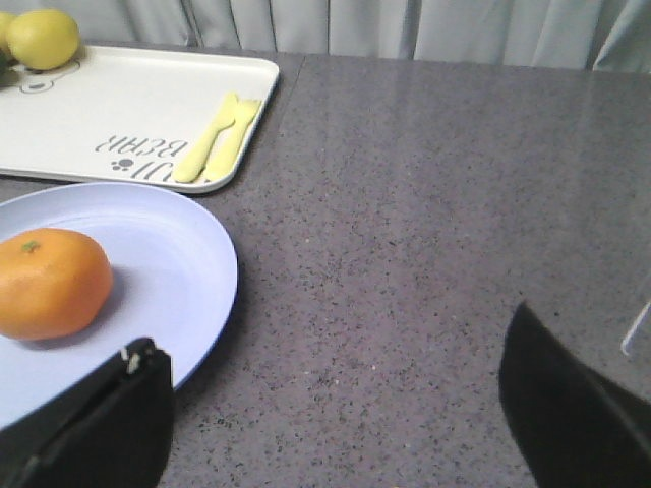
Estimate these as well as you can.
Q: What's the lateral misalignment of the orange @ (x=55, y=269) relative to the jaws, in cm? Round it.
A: left: 16 cm
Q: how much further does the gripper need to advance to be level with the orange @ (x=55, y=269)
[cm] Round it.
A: roughly 18 cm
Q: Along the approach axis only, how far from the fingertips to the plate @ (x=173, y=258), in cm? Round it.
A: roughly 25 cm
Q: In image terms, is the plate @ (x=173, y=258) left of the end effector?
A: yes
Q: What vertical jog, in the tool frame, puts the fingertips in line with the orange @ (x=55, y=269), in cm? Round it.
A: down: 6 cm
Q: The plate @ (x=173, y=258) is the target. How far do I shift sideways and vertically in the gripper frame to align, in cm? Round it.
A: left: 12 cm; down: 8 cm
